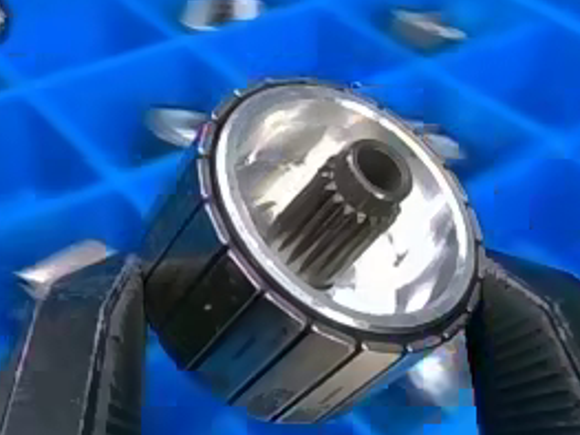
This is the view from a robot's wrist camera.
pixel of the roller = <327, 243>
